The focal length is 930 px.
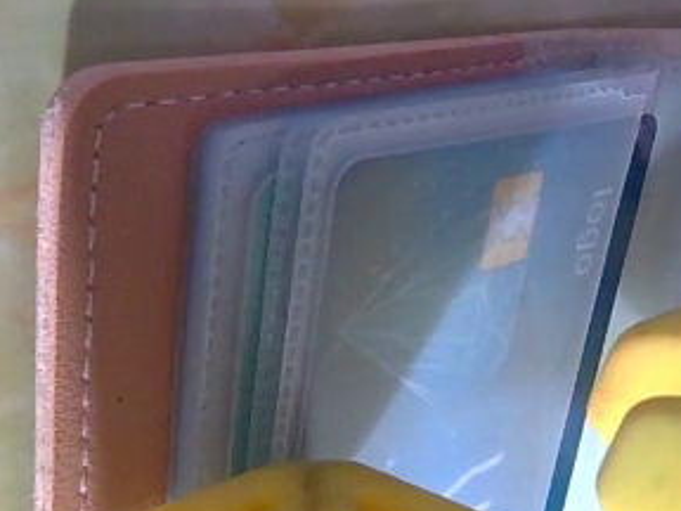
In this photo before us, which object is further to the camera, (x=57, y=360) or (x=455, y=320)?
(x=455, y=320)

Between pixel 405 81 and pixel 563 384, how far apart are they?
2.11 inches

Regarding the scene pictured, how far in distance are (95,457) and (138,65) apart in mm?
34

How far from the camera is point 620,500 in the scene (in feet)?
0.35

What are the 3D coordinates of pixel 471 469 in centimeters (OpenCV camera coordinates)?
(1.6, 2.6, 11.8)

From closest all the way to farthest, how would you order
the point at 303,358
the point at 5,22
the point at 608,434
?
the point at 5,22
the point at 303,358
the point at 608,434

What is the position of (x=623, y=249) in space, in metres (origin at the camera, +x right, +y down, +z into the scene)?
(0.037, -0.001, 0.125)

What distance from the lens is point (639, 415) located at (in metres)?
0.11

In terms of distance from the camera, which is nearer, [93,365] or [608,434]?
[93,365]

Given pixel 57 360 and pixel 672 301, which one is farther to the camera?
pixel 672 301

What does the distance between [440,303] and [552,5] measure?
1.60 inches

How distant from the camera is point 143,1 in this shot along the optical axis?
74 millimetres

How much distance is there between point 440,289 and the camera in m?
0.10

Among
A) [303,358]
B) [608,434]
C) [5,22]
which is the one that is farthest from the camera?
[608,434]

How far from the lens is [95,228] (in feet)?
0.24

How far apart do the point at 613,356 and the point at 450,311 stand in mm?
36

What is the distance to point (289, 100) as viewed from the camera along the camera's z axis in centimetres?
8.2

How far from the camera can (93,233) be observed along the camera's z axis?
0.241 ft

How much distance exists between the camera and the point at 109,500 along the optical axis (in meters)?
0.09

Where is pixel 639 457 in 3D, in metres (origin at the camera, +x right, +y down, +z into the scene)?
(0.033, 0.022, 0.106)

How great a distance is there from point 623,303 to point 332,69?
6.4cm

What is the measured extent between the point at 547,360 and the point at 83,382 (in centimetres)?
6.4

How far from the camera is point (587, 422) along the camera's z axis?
13.5cm
